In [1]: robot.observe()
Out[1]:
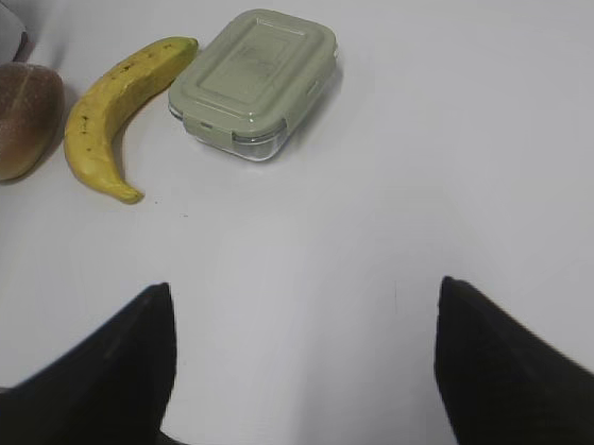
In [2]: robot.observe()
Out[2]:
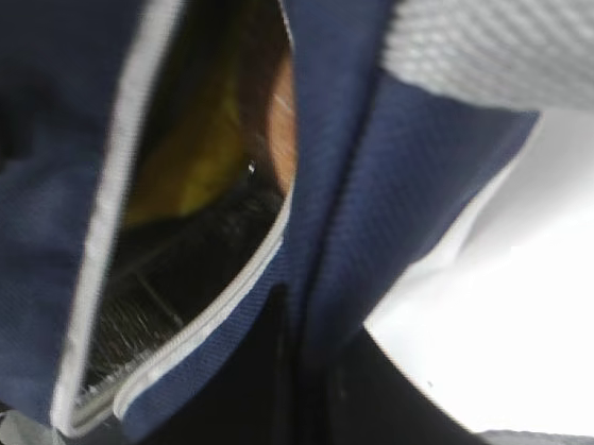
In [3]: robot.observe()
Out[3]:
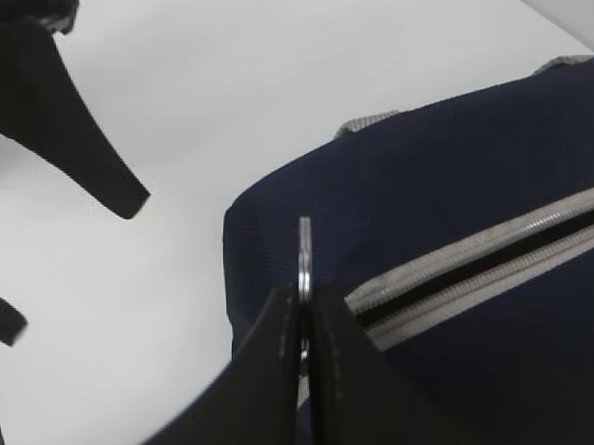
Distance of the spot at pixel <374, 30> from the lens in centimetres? 54.9
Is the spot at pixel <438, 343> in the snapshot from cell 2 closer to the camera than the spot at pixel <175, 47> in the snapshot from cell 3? yes
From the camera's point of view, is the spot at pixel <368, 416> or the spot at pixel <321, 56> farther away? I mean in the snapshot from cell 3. spot at pixel <321, 56>
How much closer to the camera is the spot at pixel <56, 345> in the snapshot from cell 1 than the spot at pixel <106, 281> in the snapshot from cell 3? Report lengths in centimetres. 7.5
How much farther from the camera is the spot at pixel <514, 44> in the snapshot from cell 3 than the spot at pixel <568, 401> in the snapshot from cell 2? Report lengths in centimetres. 26.3
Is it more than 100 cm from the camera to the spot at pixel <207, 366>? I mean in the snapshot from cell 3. no
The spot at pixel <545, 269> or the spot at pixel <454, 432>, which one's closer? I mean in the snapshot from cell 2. spot at pixel <454, 432>
